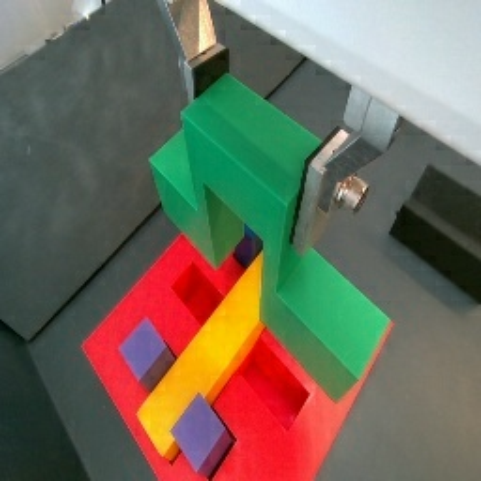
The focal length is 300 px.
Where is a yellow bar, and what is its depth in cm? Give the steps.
Position in the image: (224, 341)
Edges: (191, 342), (234, 372)
Span in the image = sqrt((234 - 191)**2 + (372 - 342)**2) = 52 px
Actual span ~ 4.7 cm
Distance = focal length * actual span / span in the image = 300 * 4.7 / 52 = 27.1 cm
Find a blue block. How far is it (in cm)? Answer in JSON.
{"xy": [145, 354], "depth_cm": 24.6}
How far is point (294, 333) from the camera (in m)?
0.17
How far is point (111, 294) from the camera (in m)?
0.40
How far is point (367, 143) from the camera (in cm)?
9.3
